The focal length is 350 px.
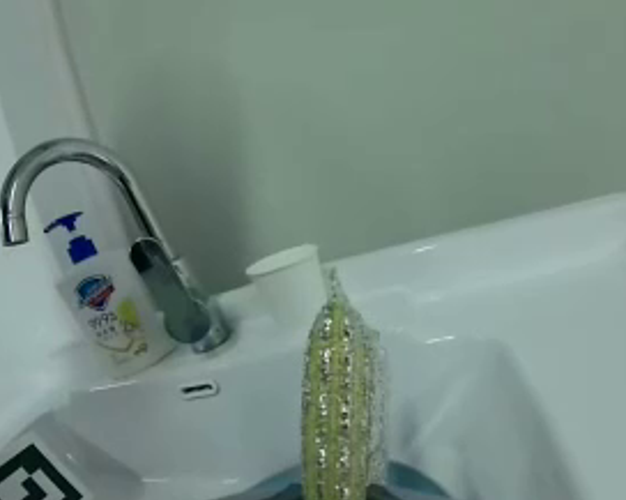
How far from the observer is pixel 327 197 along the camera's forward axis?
52.1 centimetres

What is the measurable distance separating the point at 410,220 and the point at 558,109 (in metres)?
0.265

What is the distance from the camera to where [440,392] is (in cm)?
27.2

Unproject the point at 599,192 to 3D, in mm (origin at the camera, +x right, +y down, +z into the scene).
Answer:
(412, -100, 418)

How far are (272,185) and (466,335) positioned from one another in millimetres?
371

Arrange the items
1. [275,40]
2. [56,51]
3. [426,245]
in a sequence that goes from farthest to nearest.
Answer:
1. [56,51]
2. [275,40]
3. [426,245]

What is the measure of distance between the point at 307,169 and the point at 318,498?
0.479 m

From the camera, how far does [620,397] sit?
13.9cm

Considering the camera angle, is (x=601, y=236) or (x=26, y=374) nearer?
(x=601, y=236)

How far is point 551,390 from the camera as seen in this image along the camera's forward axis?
0.170 m

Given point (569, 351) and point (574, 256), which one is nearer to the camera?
point (569, 351)

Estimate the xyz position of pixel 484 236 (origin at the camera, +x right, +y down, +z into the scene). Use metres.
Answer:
(0.178, -0.018, 0.340)

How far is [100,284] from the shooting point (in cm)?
35.8

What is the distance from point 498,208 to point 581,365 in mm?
330

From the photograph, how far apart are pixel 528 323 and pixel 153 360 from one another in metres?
0.399

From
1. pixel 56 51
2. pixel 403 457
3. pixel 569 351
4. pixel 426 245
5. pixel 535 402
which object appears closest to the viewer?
pixel 535 402

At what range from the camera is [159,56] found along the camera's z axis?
0.524m

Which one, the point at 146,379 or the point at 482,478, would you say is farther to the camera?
the point at 146,379

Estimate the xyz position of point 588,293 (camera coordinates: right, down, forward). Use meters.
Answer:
(0.236, 0.030, 0.246)

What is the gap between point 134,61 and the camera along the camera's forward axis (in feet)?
1.756

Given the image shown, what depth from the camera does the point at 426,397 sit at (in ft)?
0.907

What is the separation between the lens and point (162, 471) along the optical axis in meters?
0.364

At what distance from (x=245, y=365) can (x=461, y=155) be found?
1.287 feet
